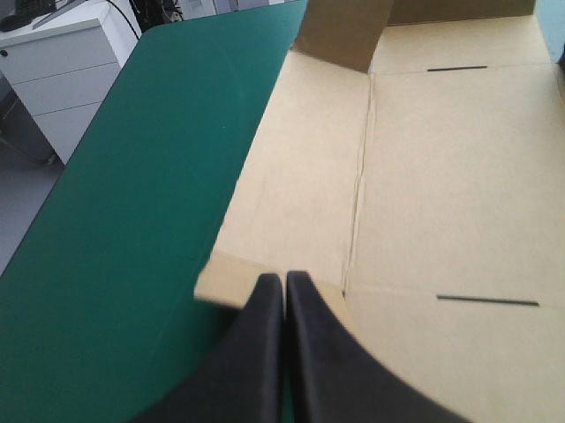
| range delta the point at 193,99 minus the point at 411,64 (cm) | 10.6 |
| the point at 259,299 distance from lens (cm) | 9.9 |
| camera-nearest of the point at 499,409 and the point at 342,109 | point at 499,409 |
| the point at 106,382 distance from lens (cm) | 28.8 |
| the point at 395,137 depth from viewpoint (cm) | 36.3 |
